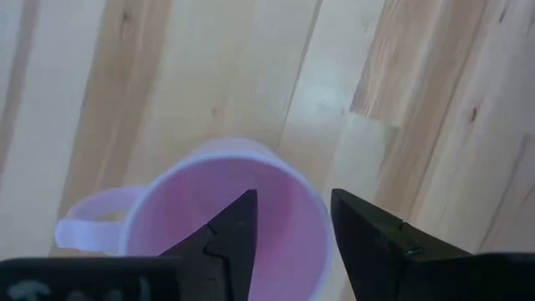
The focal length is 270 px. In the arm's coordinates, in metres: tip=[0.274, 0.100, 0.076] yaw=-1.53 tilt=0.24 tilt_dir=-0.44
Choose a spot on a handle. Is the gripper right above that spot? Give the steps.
Handle: pixel (84, 233)
Spot straight below the gripper: (268, 159)
Error right in the picture ≈ -0.092 m
Error up in the picture ≈ -0.019 m
Picture right, in the arm's axes = (cos(yaw), sin(yaw)) = (cos(-1.53), sin(-1.53)) = (0.041, -0.999)
Picture up, in the arm's axes = (-sin(yaw), cos(yaw)) = (0.999, 0.041)
Move = error right * picture right + error up * picture up = -0.092 * (0.041, -0.999) + (-0.019) * (0.999, 0.041) = (-0.023, 0.091) m
New position = tip + move = (0.274, 0.100) + (-0.023, 0.091) = (0.251, 0.191) m
Distance to move = sqrt((-0.023)^2 + 0.091^2) = 0.094 m
Lined up (within 0.02 m)? 0.094 >= 0.02, so no
